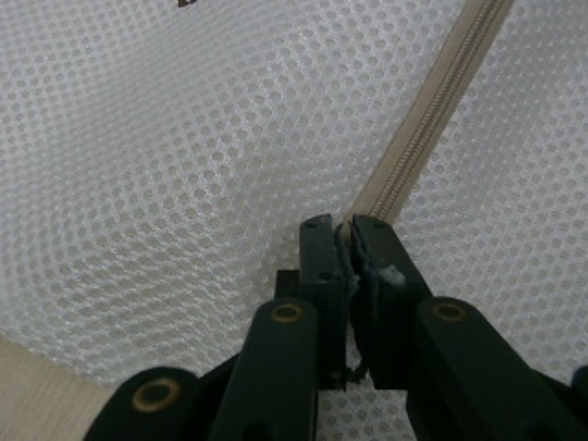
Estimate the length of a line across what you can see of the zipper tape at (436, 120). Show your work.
True span ≈ 1.1 cm
Edge pixels: (416, 101), (449, 120)
Span in pixels = √((449 − 416)² + (120 − 101)²) = 38 px
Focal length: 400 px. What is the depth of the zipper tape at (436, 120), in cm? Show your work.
Depth = focal length × true span / span in pixels = 400 × 1.1 / 38 = 11.6 cm
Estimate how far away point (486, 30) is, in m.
0.11
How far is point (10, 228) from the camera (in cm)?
11.2
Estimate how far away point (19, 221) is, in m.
0.11
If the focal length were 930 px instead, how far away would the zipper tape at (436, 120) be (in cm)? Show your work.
Depth = focal length × true span / span in pixels = 930 × 1.1 / 38 = 26.9 cm
